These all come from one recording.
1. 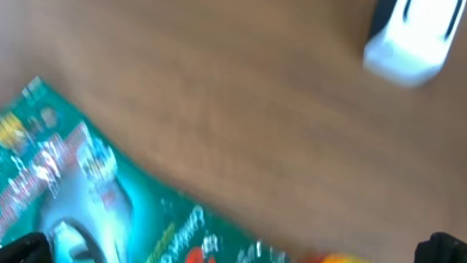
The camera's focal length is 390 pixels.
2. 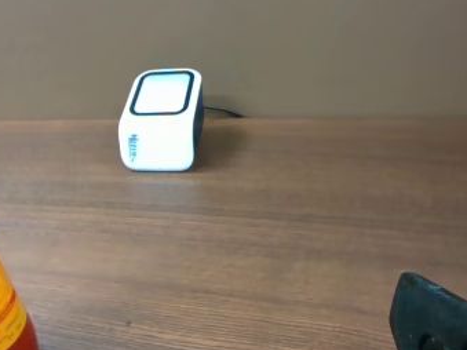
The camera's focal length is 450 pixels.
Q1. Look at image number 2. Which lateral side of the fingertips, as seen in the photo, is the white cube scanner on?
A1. left

